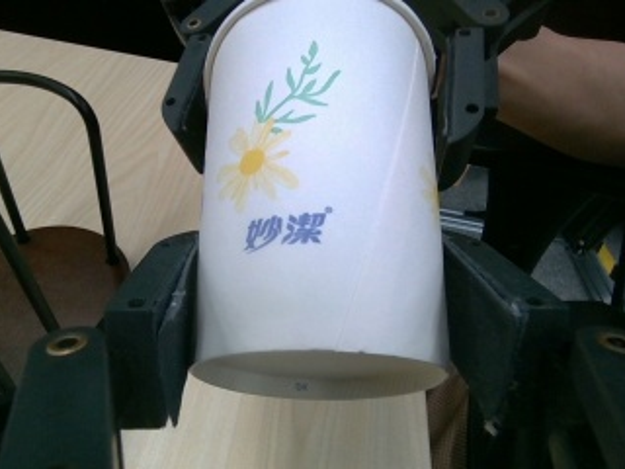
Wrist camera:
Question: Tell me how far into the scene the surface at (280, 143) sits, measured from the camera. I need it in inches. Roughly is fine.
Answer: 3 in

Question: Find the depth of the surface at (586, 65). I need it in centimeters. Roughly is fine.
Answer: 30 cm

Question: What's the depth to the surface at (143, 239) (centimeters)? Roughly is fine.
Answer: 30 cm

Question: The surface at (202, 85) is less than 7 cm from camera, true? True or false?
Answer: false

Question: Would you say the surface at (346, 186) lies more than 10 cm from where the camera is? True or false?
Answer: false

